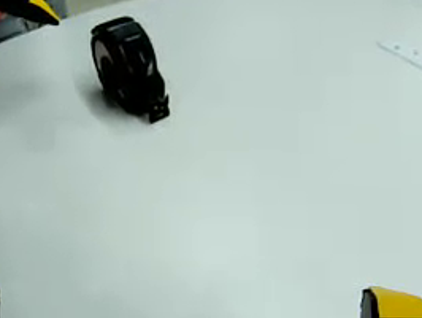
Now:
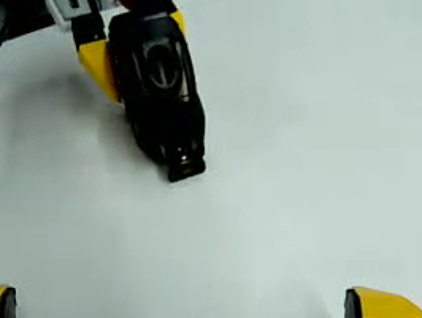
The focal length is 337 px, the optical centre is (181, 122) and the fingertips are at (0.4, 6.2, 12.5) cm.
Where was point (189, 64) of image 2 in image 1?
[152, 52]
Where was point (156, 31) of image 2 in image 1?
[130, 30]
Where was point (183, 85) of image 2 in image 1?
[150, 65]
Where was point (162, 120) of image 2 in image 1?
[141, 86]
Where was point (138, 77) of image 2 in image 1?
[125, 60]
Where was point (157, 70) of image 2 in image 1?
[138, 55]
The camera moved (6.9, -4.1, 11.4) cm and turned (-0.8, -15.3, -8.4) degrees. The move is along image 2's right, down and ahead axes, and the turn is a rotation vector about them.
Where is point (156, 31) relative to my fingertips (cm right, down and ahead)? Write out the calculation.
Same point in image 1: (130, 30)
Lens distortion: small
With the camera's turn undone = (130, 30) rotated by (0.8, 15.3, 8.4) degrees = (235, 25)
Shift in x = 235 - 156 = 79 px
Pixels from centre = 235 - 181 = 54 px
Depth = (focal length * move right - pixels from centre * move ahead) / shift = (337 * 6.9 - 54 * 11.4) / 79 = (2325.3 - 615.6) / 79 = 1709.7 / 79 = 21.6 cm
Right of the camera: about -1.6 cm
Down from the camera: about -6.1 cm
Offset = (right, down, depth) - fingertips = (-1.6, -6.1, 21.6) - (0.4, 6.2, 12.5) = (-2.0, -12.3, 9.1) cm
Between the fingers? no
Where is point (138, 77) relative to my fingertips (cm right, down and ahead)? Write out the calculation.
Same point in image 1: (125, 60)
Lens distortion: small
With the camera's turn undone = (125, 60) rotated by (0.8, 15.3, 8.4) degrees = (225, 55)
Shift in x = 225 - 138 = 87 px
Pixels from centre = 225 - 181 = 44 px
Depth = (focal length * move right - pixels from centre * move ahead) / shift = (337 * 6.9 - 44 * 11.4) / 87 = (2325.3 - 501.6) / 87 = 1823.7 / 87 = 21.0 cm
Right of the camera = (x - centre x) * depth / focal length = (138 - 181) * 21.0 / 337 = -2.7 cm
Down from the camera = (y - centre y) * depth / focal length = (77 - 122) * 21.0 / 337 = -2.8 cm
Offset = (right, down, depth) - fingertips = (-2.7, -2.8, 21.0) - (0.4, 6.2, 12.5) = (-3.1, -9.0, 8.5) cm
Between the fingers? no
